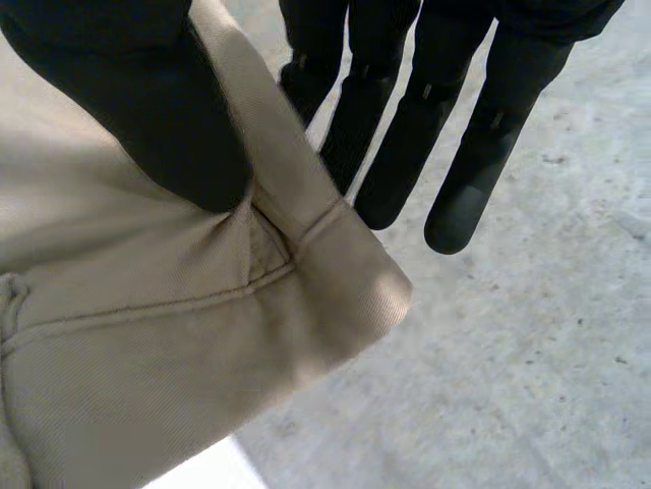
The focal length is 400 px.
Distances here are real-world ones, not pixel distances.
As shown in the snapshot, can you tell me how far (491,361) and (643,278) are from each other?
199 mm

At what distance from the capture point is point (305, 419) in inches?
21.38

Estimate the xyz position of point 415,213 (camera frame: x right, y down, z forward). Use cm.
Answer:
(12.9, -3.8, 55.2)

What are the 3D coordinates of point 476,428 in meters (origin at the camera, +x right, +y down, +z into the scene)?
(0.189, 0.229, 0.486)

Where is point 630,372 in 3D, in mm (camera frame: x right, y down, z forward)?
(352, 150, 453)

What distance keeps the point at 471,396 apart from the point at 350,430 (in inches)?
6.34

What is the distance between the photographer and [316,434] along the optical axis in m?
0.536

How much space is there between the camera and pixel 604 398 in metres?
0.455

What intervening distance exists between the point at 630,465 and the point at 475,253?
282 mm

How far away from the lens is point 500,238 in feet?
1.692

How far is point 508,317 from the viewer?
19.62 inches

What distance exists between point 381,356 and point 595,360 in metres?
0.250

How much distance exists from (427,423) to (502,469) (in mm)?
97

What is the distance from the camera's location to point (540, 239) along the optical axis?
50.3cm

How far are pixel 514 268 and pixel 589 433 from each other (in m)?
0.202

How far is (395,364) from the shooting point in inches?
20.66

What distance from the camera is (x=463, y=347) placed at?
0.506 metres

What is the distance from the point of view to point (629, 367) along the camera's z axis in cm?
45.4
